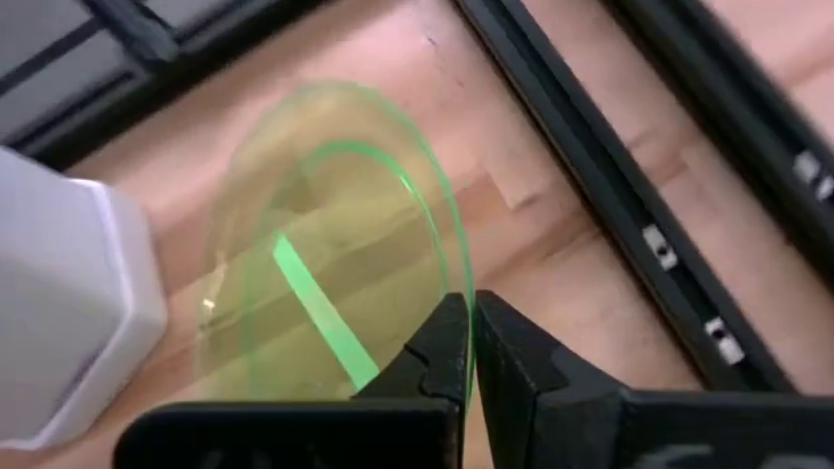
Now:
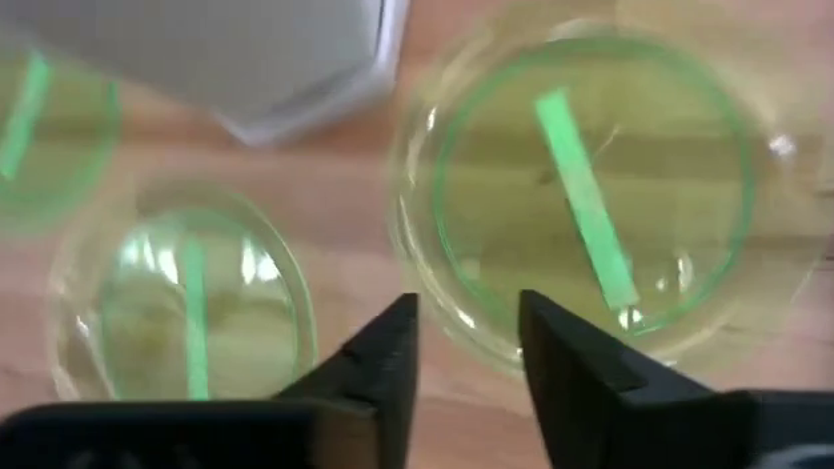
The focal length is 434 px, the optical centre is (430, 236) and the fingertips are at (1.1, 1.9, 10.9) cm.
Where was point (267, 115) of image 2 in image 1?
[53, 414]
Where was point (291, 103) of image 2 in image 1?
[68, 389]
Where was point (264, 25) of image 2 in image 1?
out of view
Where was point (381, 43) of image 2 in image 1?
[124, 296]
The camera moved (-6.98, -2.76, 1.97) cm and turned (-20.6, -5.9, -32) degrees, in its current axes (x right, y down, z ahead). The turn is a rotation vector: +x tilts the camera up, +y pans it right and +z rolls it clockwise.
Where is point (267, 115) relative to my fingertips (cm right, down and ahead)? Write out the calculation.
Same point in image 1: (53, 414)
Lens distortion: small
Without the rotation = (53, 414) rotated by (20.6, 5.9, 32) degrees = (130, 56)
Disparity in x = 130 − 267 = -137 px
Pixels from centre = 130 − 430 = -300 px
Depth = (focal length × move right − pixels from centre × move ahead) / disparity = (434 × (-6.98) − (-300) × 1.97) / (-137) = (-3029.32 − (-591)) / (-137) = -2438.32 / (-137) = 17.8 cm
Right of the camera = (x − centre x) × depth / focal length = (267 − 430) × 17.8 / 434 = -6.7 cm
Down from the camera = (y − centre y) × depth / focal length = (115 − 236) × 17.8 / 434 = -5.0 cm
Offset = (right, down, depth) − fingertips = (-6.7, -5.0, 17.8) − (1.1, 1.9, 10.9) = (-7.8, -6.9, 6.9) cm
If I closed now, would that point be between the fingertips? no
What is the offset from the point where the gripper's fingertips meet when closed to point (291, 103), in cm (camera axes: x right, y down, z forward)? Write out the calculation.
Same point in image 1: (68, 389)
Lens distortion: small
Without the rotation = (68, 389) rotated by (20.6, 5.9, 32) degrees = (148, 42)
Disparity in x = 148 − 291 = -143 px
Pixels from centre = 148 − 430 = -282 px
Depth = (focal length × move right − pixels from centre × move ahead) / disparity = (434 × (-6.98) − (-282) × 1.97) / (-143) = (-3029.32 − (-555.54)) / (-143) = -2473.78 / (-143) = 17.3 cm
Right of the camera = (x − centre x) × depth / focal length = (291 − 430) × 17.3 / 434 = -5.5 cm
Down from the camera = (y − centre y) × depth / focal length = (103 − 236) × 17.3 / 434 = -5.3 cm
Offset = (right, down, depth) − fingertips = (-5.5, -5.3, 17.3) − (1.1, 1.9, 10.9) = (-6.6, -7.2, 6.4) cm
If I closed now, would that point be between the fingertips? no
